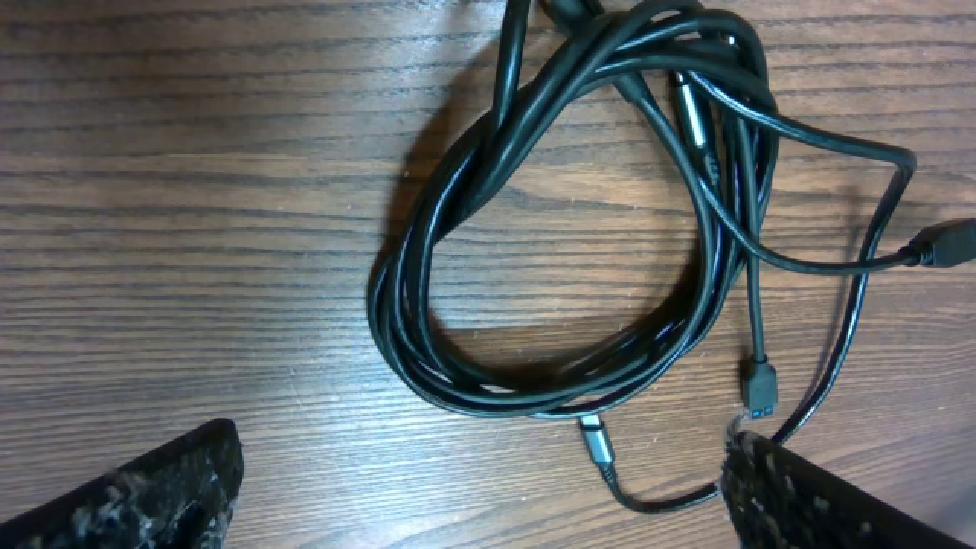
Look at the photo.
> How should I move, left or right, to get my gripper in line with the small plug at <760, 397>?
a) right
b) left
a
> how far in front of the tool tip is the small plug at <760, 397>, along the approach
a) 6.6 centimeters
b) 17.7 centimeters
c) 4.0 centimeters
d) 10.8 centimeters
d
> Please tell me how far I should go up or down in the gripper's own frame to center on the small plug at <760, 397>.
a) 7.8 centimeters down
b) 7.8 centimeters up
a
